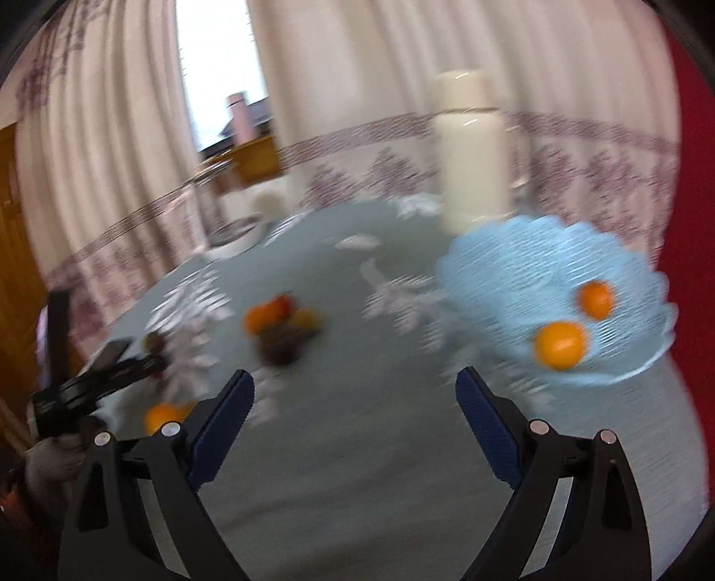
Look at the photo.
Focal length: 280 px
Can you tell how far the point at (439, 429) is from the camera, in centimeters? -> 15.9
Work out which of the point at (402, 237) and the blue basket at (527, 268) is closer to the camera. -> blue basket at (527, 268)
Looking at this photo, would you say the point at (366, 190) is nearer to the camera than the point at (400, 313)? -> No.
